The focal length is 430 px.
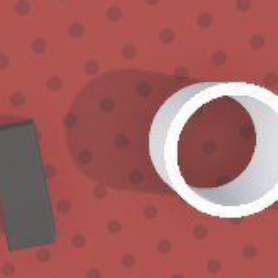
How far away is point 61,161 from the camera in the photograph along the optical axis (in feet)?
1.090

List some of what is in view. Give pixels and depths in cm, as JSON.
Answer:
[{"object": "block", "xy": [20, 184], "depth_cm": 29.5}]

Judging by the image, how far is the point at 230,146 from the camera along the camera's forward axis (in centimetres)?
35.8

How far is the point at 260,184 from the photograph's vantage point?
1.084ft

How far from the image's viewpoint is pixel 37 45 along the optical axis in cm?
31.7
